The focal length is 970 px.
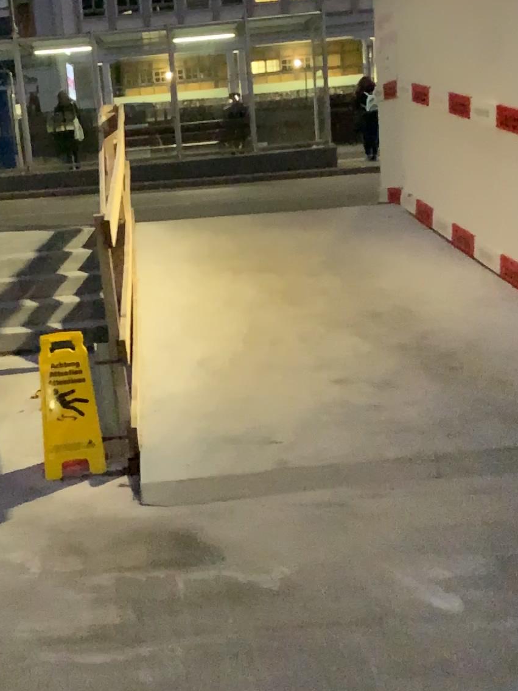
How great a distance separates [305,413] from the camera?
4602mm

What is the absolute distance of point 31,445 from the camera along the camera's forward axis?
4673mm

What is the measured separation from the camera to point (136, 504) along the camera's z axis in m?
3.81

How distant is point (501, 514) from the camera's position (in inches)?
141

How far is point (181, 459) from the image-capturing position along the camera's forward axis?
4.16 meters

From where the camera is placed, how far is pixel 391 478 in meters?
3.94

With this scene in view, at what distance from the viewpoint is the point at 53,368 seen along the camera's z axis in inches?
175

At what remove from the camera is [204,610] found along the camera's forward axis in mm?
3013

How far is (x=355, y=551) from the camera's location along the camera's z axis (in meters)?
3.36
